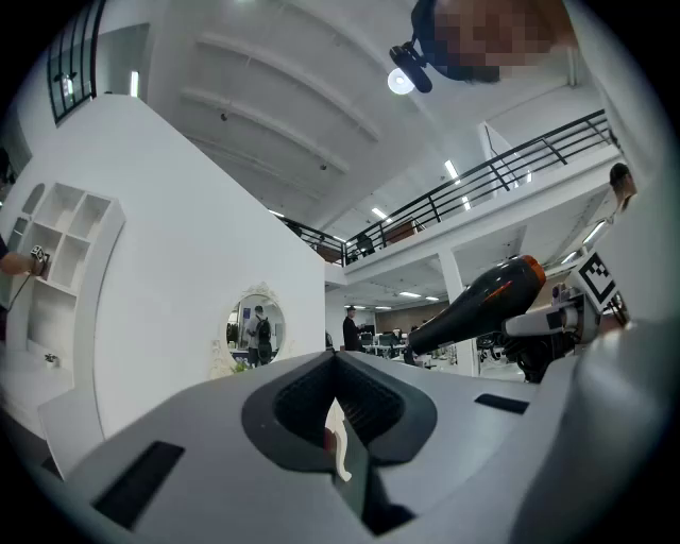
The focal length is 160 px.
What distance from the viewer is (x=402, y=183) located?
4.633 m

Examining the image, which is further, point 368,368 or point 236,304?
point 236,304

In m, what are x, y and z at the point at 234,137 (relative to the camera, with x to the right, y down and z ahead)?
(-2.918, -3.833, 3.268)

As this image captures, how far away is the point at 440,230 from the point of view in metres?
2.395

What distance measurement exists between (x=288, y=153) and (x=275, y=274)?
14.759 feet

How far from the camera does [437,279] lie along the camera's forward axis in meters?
4.580

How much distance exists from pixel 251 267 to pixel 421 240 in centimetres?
270.3

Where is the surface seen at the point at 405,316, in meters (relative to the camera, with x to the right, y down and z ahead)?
(2.829, 1.831, 6.192)

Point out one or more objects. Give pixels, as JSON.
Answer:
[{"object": "dryer", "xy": [478, 303]}]

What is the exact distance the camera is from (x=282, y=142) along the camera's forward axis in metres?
3.683

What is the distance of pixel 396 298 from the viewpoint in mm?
5774

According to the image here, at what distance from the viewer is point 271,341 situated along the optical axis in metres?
1.170

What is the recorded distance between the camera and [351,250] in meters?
4.577

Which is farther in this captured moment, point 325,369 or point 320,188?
point 320,188

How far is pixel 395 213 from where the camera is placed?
3662 millimetres

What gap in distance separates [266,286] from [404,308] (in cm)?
632.7

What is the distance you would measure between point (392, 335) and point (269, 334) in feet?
17.489

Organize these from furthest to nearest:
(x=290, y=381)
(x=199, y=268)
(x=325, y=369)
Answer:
(x=199, y=268), (x=325, y=369), (x=290, y=381)
